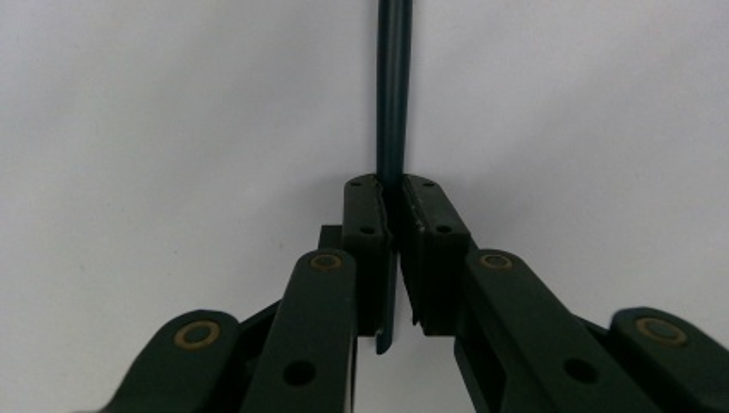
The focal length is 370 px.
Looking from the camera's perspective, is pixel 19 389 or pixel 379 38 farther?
pixel 19 389

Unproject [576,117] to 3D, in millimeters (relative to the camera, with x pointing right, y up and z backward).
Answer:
(55, 23, -97)

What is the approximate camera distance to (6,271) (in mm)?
119

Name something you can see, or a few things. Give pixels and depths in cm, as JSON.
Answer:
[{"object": "dark pencil", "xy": [394, 95], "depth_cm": 9.4}]

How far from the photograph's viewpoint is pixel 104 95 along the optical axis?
0.101 metres

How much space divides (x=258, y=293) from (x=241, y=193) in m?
0.033

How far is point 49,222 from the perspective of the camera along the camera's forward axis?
0.113 m

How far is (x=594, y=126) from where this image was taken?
97 mm

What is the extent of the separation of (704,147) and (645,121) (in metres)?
0.018

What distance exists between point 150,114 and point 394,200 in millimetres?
71

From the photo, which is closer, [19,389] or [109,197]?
[109,197]

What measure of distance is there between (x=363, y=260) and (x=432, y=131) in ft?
0.142

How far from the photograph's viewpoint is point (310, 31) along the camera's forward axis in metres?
0.094

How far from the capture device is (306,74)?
97mm

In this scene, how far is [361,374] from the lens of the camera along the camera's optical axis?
0.125m

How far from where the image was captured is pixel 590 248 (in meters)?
0.108

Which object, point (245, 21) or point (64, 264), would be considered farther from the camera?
point (64, 264)

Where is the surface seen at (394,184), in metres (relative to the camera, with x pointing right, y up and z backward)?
(0.008, 0.006, -0.095)
